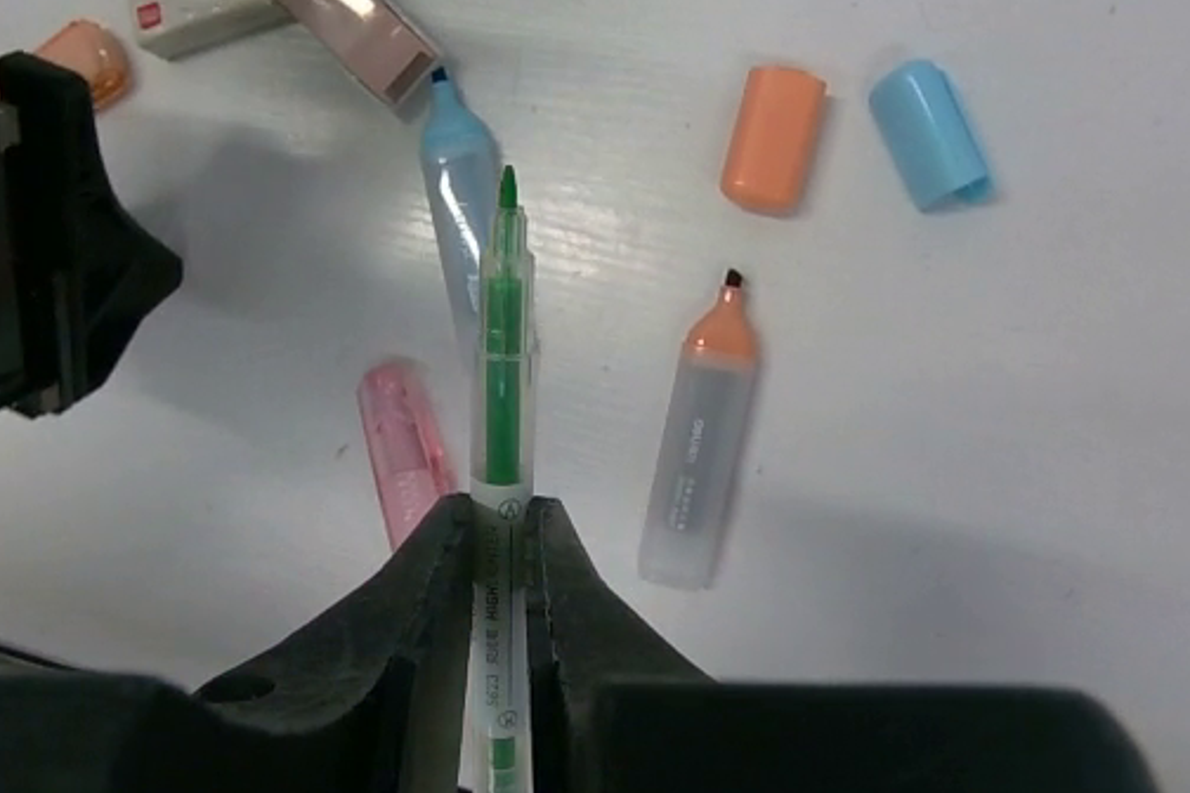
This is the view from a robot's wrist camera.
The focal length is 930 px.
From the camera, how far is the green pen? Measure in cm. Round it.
13 cm.

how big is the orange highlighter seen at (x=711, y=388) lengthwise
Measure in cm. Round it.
10 cm.

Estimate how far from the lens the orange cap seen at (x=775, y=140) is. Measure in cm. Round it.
28 cm.

